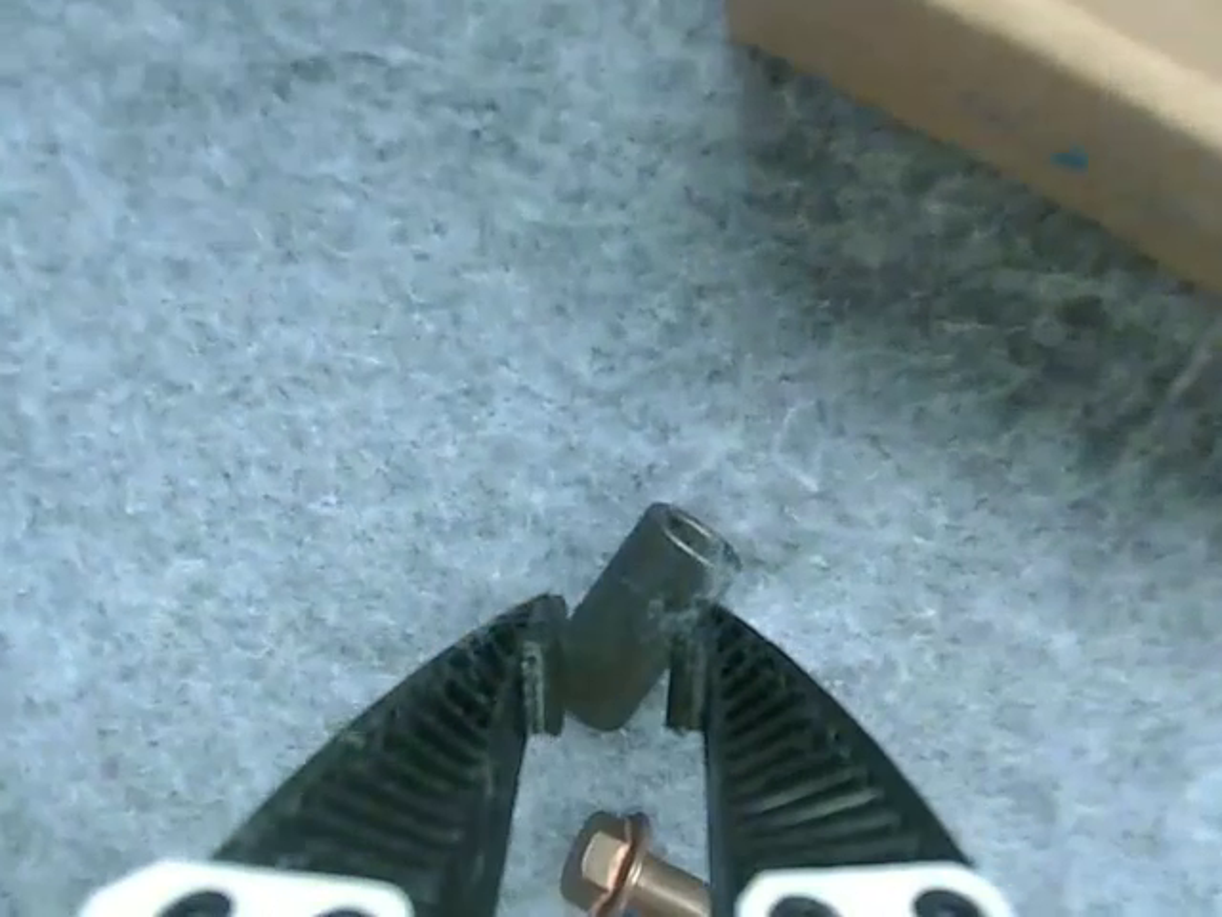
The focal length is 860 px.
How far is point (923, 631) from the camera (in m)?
0.14
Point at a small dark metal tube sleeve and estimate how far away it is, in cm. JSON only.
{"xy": [673, 568], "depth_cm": 12.5}
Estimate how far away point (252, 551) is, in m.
0.16
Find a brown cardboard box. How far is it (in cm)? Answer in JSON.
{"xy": [1089, 100], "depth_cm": 7.9}
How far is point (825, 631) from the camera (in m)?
0.14
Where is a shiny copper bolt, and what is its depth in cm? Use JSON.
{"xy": [613, 877], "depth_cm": 14.5}
